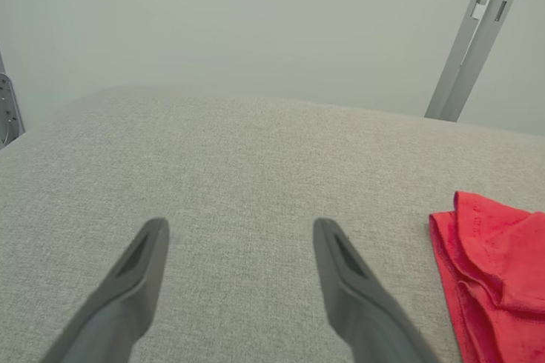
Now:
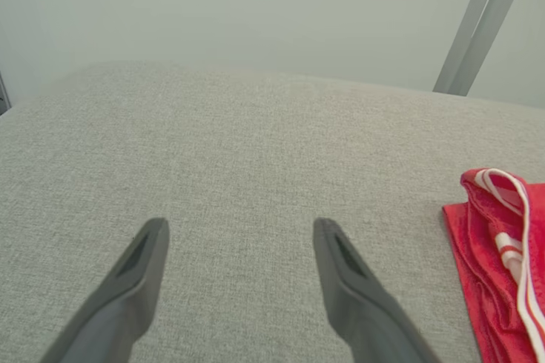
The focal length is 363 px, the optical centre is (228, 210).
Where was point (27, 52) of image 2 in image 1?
[41, 75]
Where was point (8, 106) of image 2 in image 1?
[22, 125]
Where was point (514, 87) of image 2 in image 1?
[501, 113]
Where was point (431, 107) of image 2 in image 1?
[418, 131]
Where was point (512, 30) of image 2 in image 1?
[498, 61]
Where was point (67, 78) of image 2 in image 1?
[85, 101]
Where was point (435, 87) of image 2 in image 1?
[427, 112]
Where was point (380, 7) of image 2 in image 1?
[374, 38]
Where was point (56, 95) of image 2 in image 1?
[76, 115]
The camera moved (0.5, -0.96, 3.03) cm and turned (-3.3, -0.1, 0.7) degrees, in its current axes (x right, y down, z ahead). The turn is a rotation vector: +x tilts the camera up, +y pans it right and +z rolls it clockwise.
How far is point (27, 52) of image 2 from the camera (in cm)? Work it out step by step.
In image 1: (41, 75)
Lens distortion: small
Corrected for the turn = (41, 75) rotated by (3.3, 0.1, -0.7) degrees = (36, 53)
Shift in x = 36 - 27 = 9 px, too small to triangulate
Depth ≈ 78.1 cm
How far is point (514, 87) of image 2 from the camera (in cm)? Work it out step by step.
In image 1: (501, 113)
Lens distortion: too large to triangulate
Depth ≈ 70.8 cm
